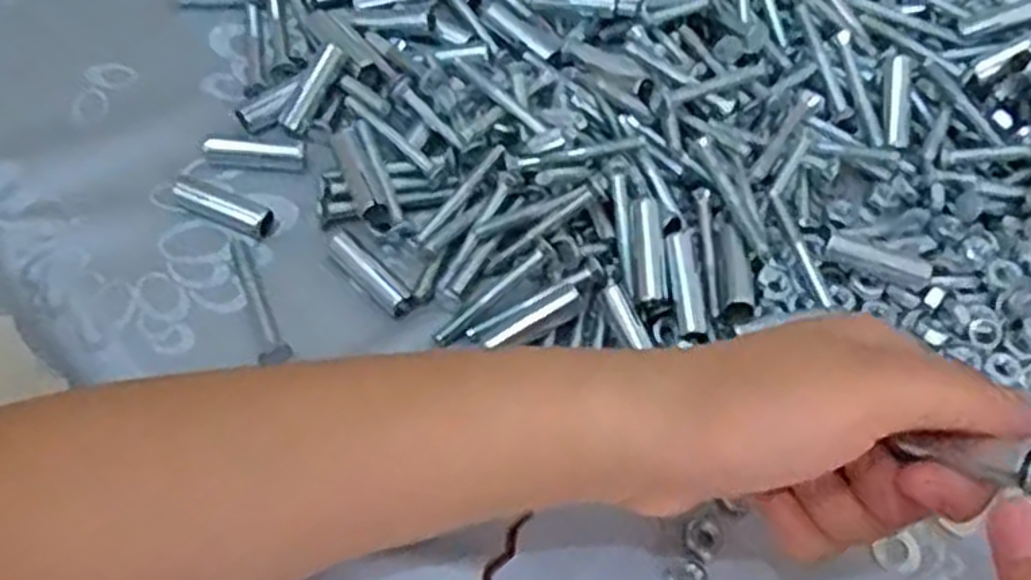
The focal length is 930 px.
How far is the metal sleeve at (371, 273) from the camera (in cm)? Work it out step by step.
Edge pixels: (329, 236), (409, 312)
Actual size ~ 4.1 cm
Size in pixels = sqrt((409 - 329)**2 + (312 - 236)**2) = 110 px
Depth = focal length * actual size / size in pixels = 930 * 4.1 / 110 = 34.7 cm
